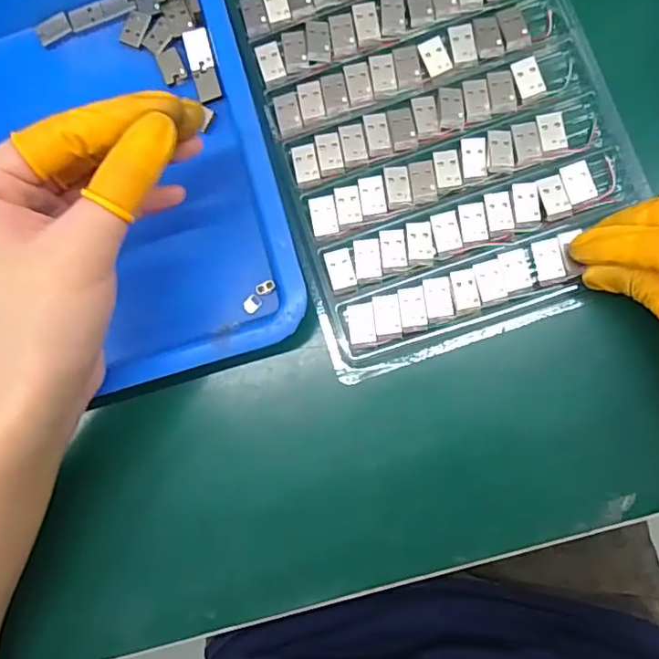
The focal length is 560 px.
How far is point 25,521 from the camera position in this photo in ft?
0.760

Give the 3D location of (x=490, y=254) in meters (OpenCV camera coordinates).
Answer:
(0.075, -0.035, 0.256)

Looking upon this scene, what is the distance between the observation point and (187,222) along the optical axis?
0.913ft

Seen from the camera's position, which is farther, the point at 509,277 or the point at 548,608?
the point at 548,608

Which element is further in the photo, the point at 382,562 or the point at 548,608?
the point at 548,608

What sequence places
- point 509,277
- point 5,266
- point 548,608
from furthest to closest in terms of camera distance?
1. point 548,608
2. point 509,277
3. point 5,266

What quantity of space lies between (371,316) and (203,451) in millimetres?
105

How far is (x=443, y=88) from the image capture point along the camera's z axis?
0.265 m

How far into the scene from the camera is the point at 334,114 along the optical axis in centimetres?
27.3

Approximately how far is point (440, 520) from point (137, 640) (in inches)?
5.97

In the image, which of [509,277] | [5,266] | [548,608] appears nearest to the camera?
[5,266]

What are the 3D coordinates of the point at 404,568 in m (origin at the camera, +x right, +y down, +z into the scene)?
(0.035, 0.109, 0.257)

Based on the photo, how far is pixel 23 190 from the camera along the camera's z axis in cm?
20.7

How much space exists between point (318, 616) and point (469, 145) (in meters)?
0.320

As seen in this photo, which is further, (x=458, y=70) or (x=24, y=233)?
(x=458, y=70)

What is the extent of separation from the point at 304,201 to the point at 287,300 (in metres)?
0.053

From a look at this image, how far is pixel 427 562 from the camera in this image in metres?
0.256

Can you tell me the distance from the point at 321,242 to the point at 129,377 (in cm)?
10.6

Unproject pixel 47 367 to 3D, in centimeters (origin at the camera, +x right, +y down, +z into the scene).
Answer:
(-9.8, 1.3, 20.0)

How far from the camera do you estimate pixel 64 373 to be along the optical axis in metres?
0.209

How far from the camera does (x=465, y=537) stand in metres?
0.256

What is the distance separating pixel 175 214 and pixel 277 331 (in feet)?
0.263

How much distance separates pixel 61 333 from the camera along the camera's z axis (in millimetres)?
201
